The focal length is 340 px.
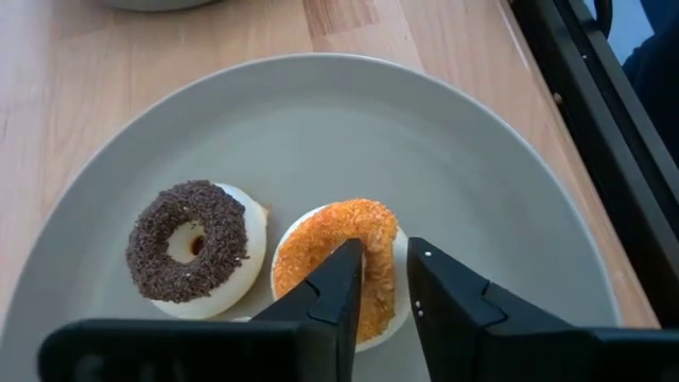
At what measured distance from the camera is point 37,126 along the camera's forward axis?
166 millimetres

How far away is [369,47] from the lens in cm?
16.2

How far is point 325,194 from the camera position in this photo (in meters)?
0.137

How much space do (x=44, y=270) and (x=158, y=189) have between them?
0.163 ft

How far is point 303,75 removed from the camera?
0.464 ft

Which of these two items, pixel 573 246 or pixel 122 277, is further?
pixel 122 277

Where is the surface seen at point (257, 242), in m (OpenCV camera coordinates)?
(-0.030, 0.017, 0.122)

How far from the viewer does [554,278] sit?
0.106 m

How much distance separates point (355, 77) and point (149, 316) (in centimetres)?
12.1

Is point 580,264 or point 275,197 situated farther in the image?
point 275,197

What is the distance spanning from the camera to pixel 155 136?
14.4 cm

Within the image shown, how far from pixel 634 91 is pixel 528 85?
0.041m

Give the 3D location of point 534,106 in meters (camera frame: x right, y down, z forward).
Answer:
(0.081, -0.037, 0.144)

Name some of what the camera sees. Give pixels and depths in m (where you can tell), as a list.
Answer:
- orange sprinkled donut (308, 242): 0.104 m
- chocolate-sprinkled donut (195, 246)

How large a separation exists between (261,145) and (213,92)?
30 millimetres

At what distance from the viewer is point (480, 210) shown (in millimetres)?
117

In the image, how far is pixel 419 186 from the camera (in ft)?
0.430

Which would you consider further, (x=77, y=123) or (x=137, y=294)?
(x=77, y=123)
